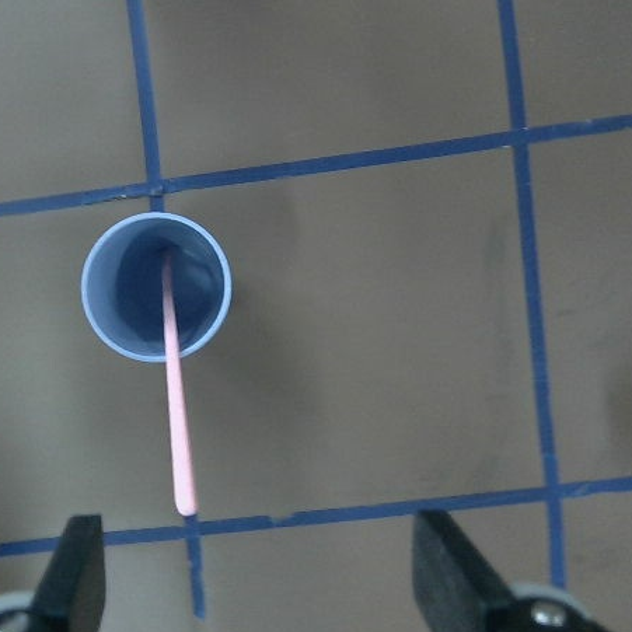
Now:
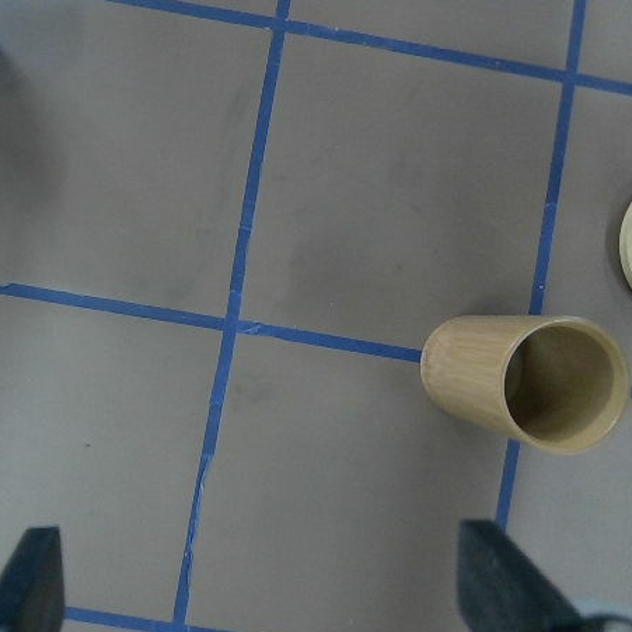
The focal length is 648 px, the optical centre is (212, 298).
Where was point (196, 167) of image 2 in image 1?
[466, 329]
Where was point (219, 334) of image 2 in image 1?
[541, 506]
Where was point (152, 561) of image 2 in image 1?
out of view
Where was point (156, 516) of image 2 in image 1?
out of view
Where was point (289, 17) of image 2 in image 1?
[528, 125]
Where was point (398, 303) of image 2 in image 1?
out of view
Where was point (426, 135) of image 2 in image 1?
out of view
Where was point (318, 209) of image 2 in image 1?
[620, 336]
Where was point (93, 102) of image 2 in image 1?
[328, 291]
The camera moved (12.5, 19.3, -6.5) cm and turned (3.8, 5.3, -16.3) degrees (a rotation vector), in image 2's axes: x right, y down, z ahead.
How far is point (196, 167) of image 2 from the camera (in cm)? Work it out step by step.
In image 1: (466, 329)
Lens distortion: small
Corrected for the turn = (466, 329) rotated by (-3.8, -5.3, 16.3) degrees = (377, 431)
Parallax in y = 431 - 167 = 264 px
Pixels from centre = 431 - 298 = 133 px
Depth = (focal length * move down - pixels from centre * move ahead) / parallax = (648 * 19.3 - 133 * (-6.5)) / 264 = (12506.4 - (-864.5)) / 264 = 13370.9 / 264 = 50.6 cm
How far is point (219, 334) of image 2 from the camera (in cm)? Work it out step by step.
In image 1: (541, 506)
Lens distortion: small
Corrected for the turn = (541, 506) rotated by (-3.8, -5.3, 16.3) degrees = (402, 621)
Parallax in y = 621 - 334 = 287 px
Pixels from centre = 621 - 298 = 323 px
Depth = (focal length * move down - pixels from centre * move ahead) / parallax = (648 * 19.3 - 323 * (-6.5)) / 287 = (12506.4 - (-2099.5)) / 287 = 14605.9 / 287 = 50.9 cm
